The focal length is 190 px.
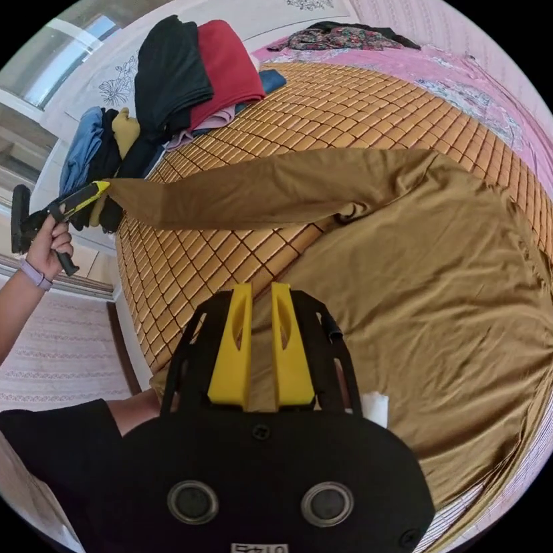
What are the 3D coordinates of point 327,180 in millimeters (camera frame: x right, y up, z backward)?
(74, 136, -243)

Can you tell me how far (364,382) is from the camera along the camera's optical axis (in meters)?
0.186

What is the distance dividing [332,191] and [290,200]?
0.197 feet

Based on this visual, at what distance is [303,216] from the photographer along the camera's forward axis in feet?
0.804

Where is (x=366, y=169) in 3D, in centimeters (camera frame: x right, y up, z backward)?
(13.2, 15.5, -23.2)

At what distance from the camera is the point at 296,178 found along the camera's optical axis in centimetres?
25.8

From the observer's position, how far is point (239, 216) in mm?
285

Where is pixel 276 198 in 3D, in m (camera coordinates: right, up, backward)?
(0.001, 0.117, -0.268)

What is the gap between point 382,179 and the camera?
22.2cm

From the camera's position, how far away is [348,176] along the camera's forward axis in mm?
236

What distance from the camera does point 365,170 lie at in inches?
9.15

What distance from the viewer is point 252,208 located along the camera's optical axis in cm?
27.8

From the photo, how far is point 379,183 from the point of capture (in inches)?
8.74
